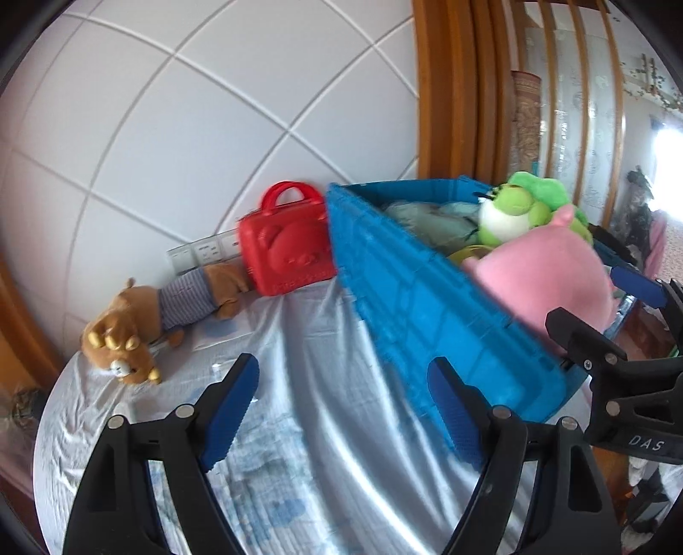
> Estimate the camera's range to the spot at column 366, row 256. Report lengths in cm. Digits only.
41.6
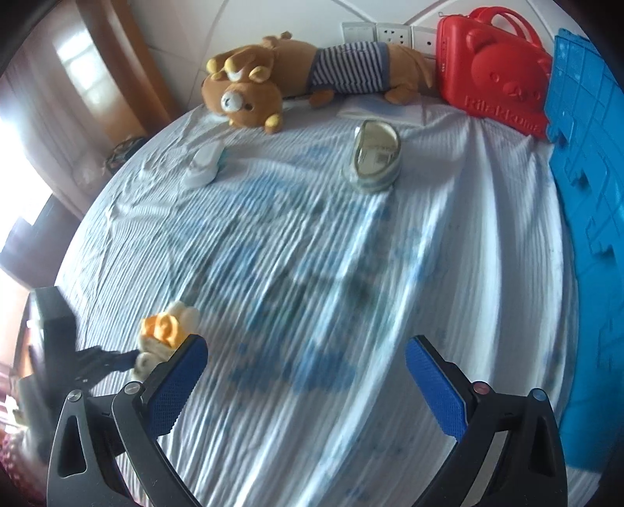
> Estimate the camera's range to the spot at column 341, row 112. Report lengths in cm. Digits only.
38.8
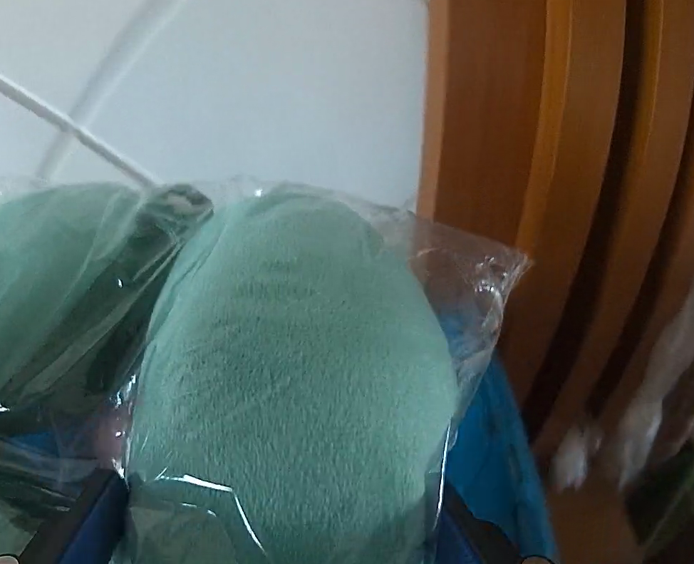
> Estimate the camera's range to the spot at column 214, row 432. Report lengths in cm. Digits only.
9.2
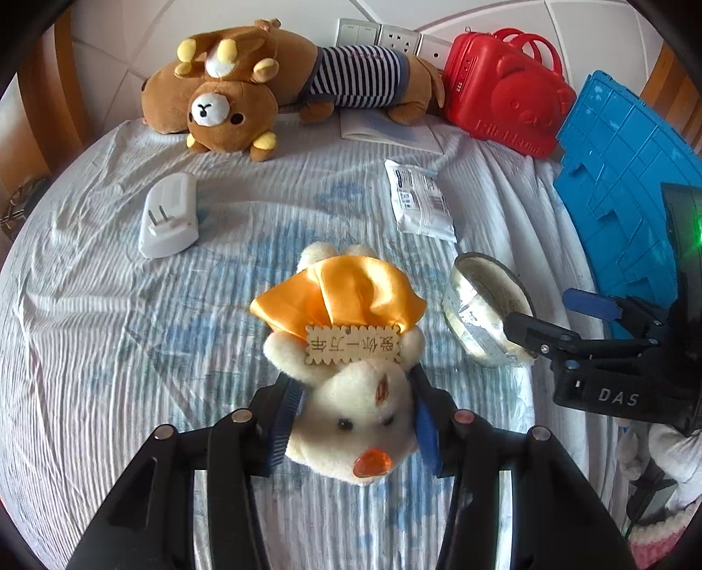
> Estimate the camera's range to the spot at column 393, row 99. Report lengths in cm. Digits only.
35.7
